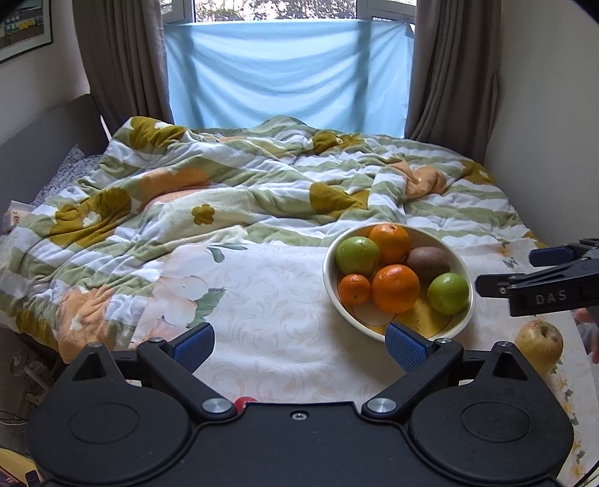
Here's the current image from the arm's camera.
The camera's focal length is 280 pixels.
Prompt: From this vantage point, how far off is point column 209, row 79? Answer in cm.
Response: about 118.8 centimetres

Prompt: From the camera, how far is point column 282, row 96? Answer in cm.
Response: about 126.4 centimetres

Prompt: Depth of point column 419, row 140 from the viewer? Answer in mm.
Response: about 1243 millimetres

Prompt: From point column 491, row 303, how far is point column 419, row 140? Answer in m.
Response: about 1.200 metres

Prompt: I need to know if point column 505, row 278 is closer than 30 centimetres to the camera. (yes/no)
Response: yes

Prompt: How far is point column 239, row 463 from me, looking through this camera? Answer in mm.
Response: about 44 millimetres

